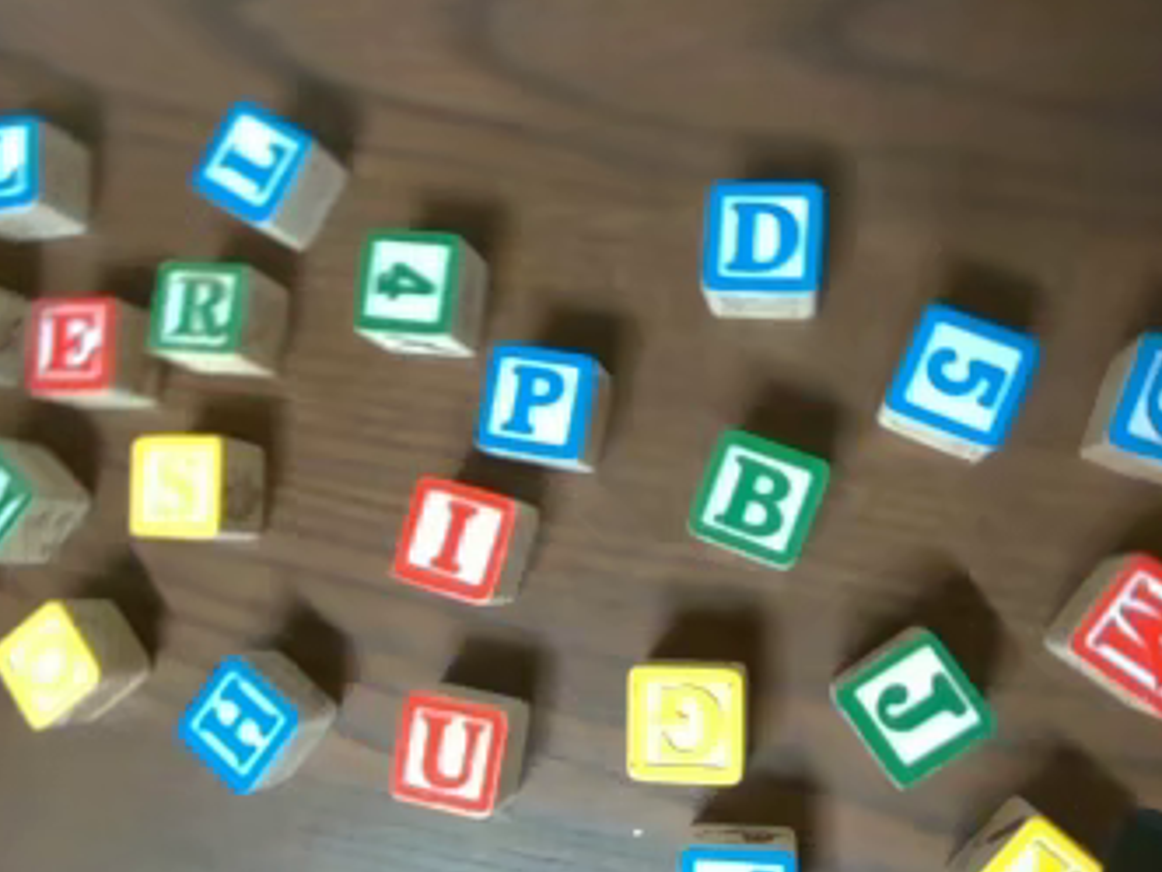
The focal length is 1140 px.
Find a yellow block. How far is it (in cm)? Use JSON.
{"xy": [687, 698], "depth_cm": 30.3}
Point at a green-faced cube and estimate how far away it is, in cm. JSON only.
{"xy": [908, 698], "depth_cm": 28.9}
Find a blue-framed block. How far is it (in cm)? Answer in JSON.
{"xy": [775, 866], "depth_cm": 29.4}
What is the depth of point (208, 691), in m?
0.337
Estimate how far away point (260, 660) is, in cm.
34.5
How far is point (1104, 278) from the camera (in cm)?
31.1
